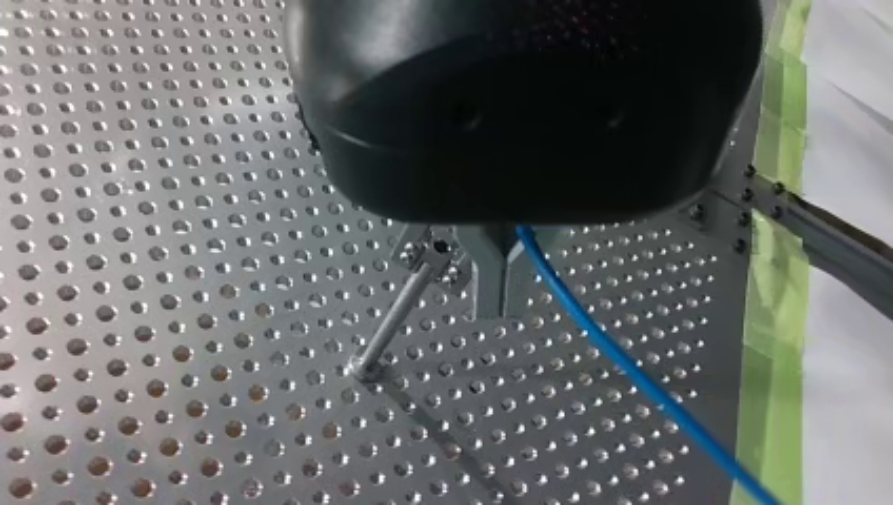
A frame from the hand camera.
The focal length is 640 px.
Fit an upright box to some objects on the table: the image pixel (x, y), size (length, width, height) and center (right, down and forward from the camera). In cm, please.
silver metal rod: [365, 365], [1.3, 0.8, 10.7], [-2.7, 3.6, 29.3] cm

